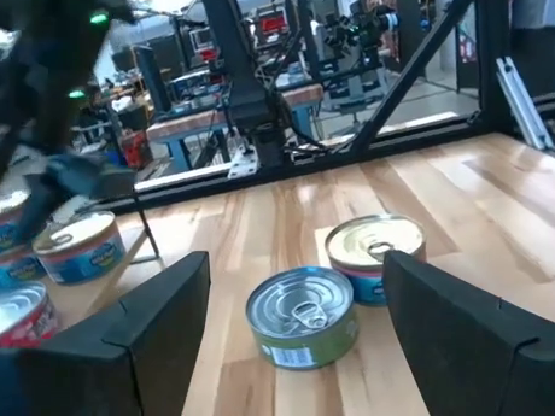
(1) Must the end effector translate rightward to align with the tuna can seen at (302, 318)? Reply YES or NO.
Solution: YES
(2) what is distance of the tuna can seen at (302, 318) to the camera
Solution: 28.6 cm
